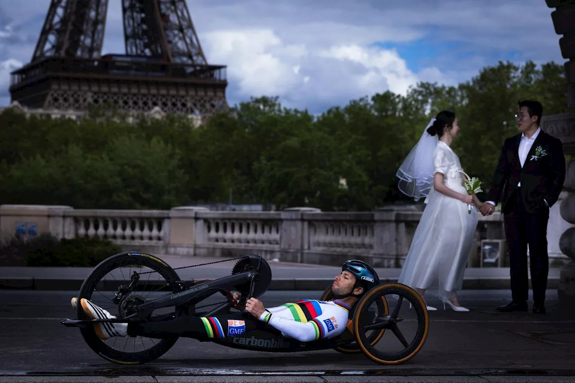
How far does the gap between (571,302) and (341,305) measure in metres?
5.58

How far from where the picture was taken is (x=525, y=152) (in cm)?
1062

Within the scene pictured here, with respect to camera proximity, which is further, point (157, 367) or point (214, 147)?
point (214, 147)

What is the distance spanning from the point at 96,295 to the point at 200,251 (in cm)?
1583

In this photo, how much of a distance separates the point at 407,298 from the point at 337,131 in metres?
72.8

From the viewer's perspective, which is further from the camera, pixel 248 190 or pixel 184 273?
pixel 248 190

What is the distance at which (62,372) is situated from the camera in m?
6.49

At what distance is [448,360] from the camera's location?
7438mm

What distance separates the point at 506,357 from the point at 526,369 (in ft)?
2.22

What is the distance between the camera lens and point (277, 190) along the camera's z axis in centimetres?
6706

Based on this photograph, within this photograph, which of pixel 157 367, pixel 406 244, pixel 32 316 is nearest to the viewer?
pixel 157 367

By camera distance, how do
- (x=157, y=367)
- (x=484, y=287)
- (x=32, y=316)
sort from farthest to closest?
(x=484, y=287)
(x=32, y=316)
(x=157, y=367)

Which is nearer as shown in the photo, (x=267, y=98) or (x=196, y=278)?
(x=196, y=278)

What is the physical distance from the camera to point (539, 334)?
910 cm

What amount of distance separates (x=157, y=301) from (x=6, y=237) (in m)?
17.4

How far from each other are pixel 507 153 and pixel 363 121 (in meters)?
64.8

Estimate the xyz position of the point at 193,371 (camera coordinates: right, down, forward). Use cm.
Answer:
(-61, 118, 661)

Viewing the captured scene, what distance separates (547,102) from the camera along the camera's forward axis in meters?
59.8

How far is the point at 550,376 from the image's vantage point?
6.68 metres

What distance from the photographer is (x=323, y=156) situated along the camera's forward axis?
221 ft

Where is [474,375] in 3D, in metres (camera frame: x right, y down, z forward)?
(1.23, 1.21, 6.67)

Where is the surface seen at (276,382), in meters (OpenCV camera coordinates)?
(-0.07, 1.18, 6.26)

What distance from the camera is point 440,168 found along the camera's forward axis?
10625 millimetres
